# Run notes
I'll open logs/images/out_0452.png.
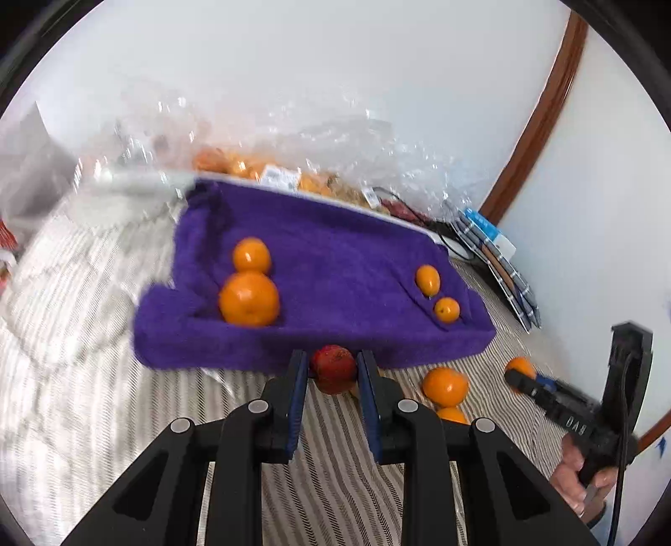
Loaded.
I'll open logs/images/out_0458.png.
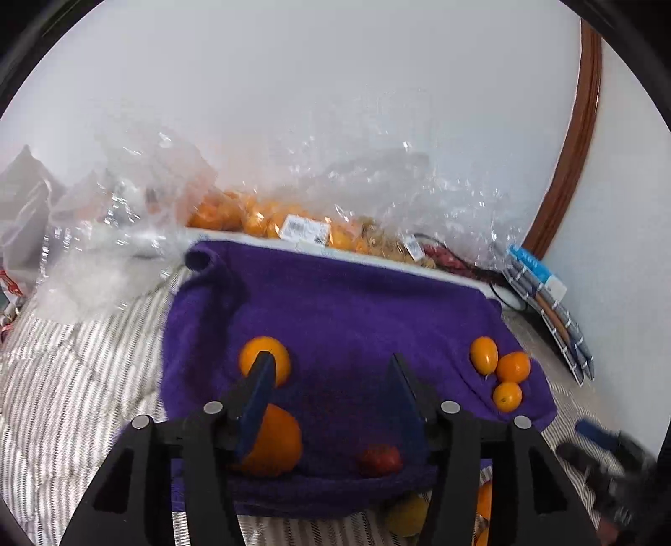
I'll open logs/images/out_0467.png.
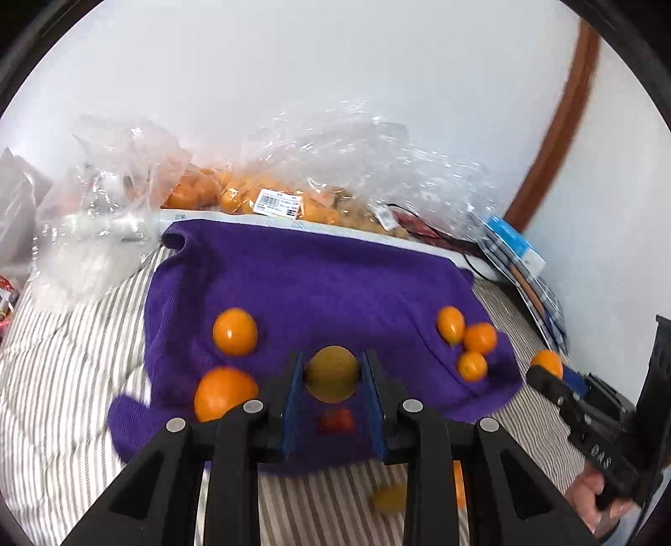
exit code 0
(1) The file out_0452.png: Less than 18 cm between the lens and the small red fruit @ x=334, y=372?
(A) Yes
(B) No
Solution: (A)
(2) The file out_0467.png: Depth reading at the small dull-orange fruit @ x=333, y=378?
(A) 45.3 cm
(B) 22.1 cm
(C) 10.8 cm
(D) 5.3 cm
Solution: (C)
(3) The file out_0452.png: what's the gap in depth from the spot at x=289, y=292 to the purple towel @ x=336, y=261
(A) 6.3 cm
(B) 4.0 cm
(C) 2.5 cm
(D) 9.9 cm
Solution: (A)
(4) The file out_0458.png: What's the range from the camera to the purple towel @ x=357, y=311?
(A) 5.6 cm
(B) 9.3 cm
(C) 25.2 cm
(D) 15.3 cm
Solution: (C)
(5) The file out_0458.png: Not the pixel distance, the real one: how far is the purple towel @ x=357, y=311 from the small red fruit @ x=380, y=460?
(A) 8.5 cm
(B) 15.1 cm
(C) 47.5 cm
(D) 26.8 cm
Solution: (B)
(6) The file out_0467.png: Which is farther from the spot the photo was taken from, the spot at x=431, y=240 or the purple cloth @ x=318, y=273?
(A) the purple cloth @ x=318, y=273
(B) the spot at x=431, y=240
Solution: (B)
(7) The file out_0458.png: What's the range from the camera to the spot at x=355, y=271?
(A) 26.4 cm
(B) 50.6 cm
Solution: (A)
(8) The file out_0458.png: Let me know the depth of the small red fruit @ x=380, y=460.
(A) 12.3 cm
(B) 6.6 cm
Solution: (A)
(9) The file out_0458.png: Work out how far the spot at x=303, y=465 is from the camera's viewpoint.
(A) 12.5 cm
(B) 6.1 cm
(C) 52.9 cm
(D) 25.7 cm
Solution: (A)
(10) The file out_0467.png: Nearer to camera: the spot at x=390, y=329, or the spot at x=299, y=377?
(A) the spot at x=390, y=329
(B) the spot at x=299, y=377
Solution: (B)
